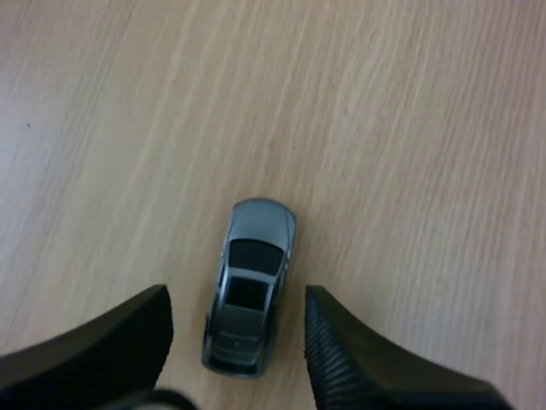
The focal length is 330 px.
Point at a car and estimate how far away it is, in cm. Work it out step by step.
Pixel: (258, 243)
Opposite edges: (231, 375), (265, 199)
Span in the image = sqrt((265 - 231)^2 + (375 - 199)^2) = 179 px
Actual span ≈ 6.6 cm
Distance from the camera = focal length * actual span / span in the image = 330 * 6.6 / 179 = 12.2 cm
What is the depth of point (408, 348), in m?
0.13
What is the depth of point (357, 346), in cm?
7.8
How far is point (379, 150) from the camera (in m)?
0.14
